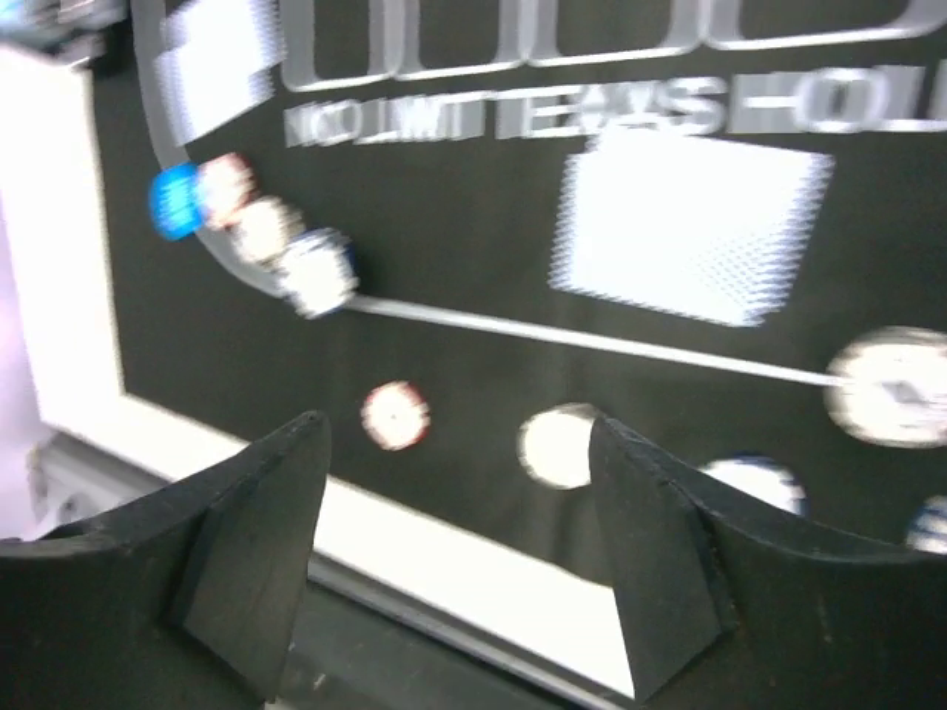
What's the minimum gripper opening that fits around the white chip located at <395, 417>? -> Around 4.3 cm across.
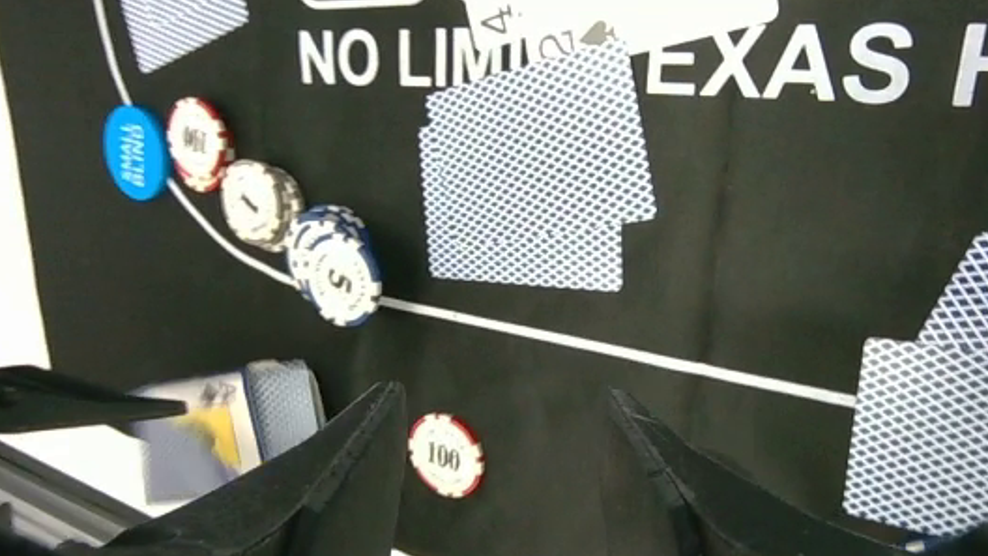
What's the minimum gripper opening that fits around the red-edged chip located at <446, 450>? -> Around 4.1 cm across.
